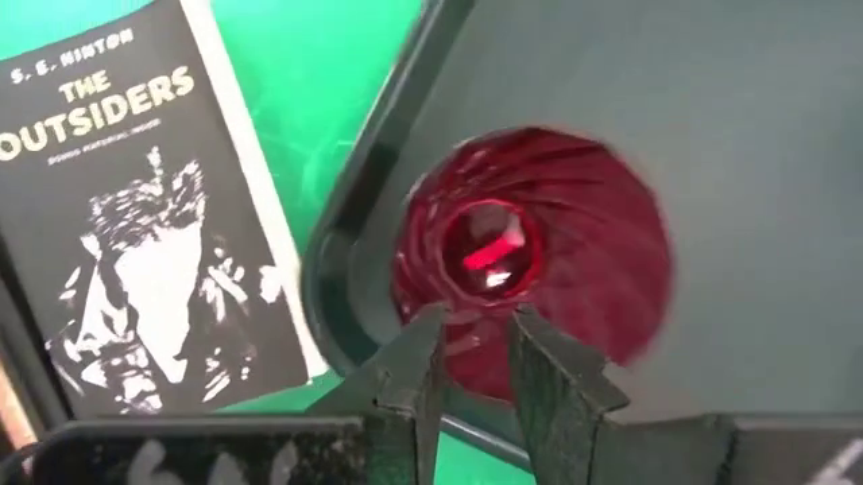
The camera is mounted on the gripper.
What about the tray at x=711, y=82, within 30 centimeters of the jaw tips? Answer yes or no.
Yes.
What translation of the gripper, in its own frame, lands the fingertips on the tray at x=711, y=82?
15.6 centimeters right, then 6.0 centimeters up, then 18.4 centimeters forward.
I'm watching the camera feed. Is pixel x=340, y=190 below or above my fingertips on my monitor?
Above.
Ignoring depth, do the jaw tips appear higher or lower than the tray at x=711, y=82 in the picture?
Lower.
